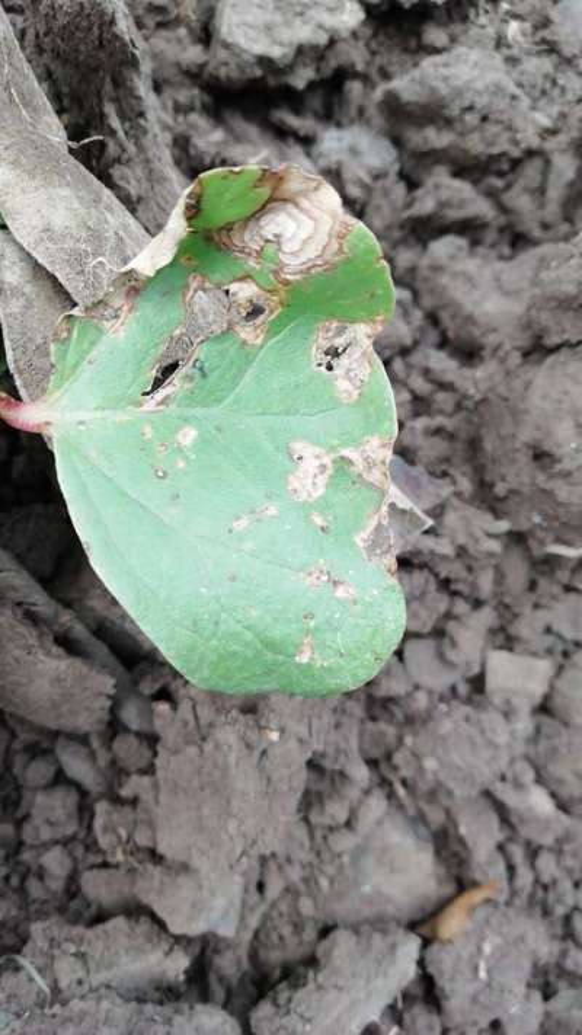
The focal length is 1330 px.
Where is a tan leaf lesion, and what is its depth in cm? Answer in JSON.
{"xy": [293, 224], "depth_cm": 17.6}
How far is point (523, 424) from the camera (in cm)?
24.4
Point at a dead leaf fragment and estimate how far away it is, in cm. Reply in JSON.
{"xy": [457, 913], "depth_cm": 24.1}
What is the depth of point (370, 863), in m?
0.240
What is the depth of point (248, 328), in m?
0.184
